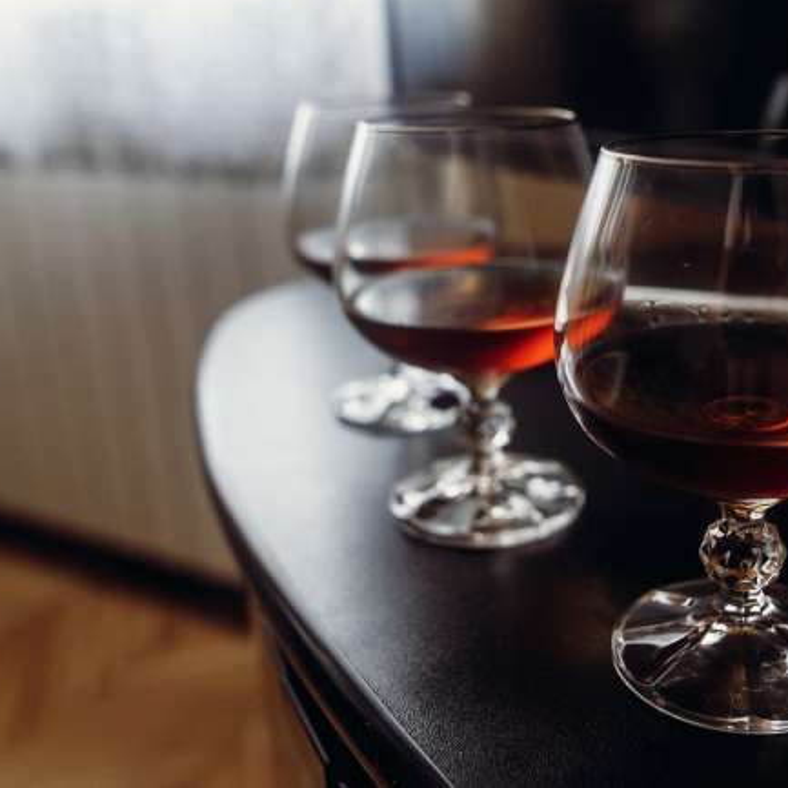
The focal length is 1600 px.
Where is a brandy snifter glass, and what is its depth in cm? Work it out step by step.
Location: (754, 388)
Endpoints: (737, 732), (765, 131)
Size in the image = sqrt((765 - 737)^2 + (732 - 131)^2) = 602 px
True size: about 13.0 cm
Distance from the camera = focal length * true size / size in the image = 1600 * 13.0 / 602 = 34.6 cm
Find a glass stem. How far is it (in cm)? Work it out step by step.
Location: (743, 555)
Endpoints: (743, 501), (743, 617)
Size in the image = 617 - 501 = 116 px
True size: about 2.7 cm
Distance from the camera = focal length * true size / size in the image = 1600 * 2.7 / 116 = 37.2 cm
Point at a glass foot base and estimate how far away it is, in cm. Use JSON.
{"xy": [743, 659], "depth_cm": 35.8}
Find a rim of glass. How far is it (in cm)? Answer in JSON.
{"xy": [756, 164], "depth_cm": 32.1}
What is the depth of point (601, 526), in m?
0.431
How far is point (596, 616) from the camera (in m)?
0.386
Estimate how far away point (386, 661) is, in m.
0.370
